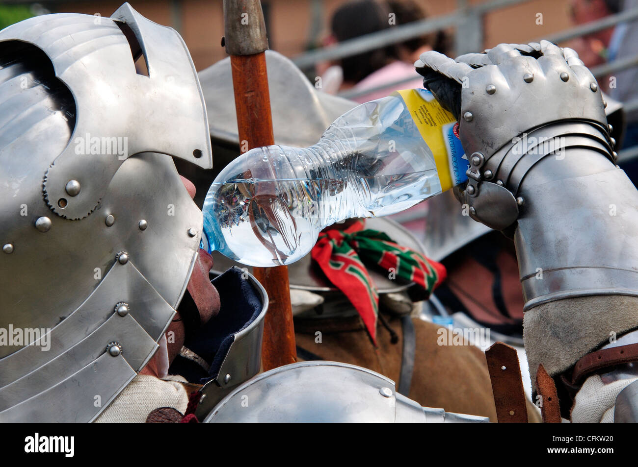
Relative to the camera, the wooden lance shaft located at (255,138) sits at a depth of 36.8 inches.
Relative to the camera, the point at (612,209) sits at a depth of 31.7 inches.
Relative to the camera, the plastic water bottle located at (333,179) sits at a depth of 37.9 inches.
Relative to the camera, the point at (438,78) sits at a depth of 34.4 inches.
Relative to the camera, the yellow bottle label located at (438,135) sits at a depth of 33.8 inches.
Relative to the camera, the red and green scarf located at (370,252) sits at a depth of 46.3 inches.
